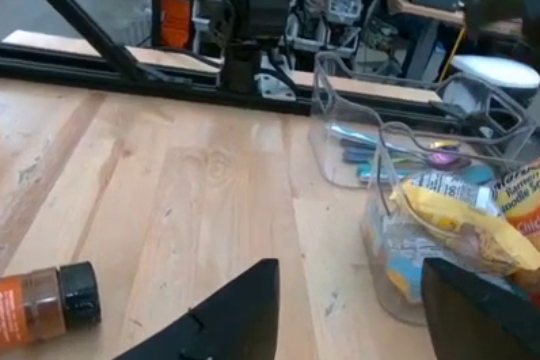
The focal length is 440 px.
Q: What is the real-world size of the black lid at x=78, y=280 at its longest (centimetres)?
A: Approximately 4.1 centimetres
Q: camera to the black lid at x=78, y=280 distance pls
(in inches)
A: Approximately 11.2 inches
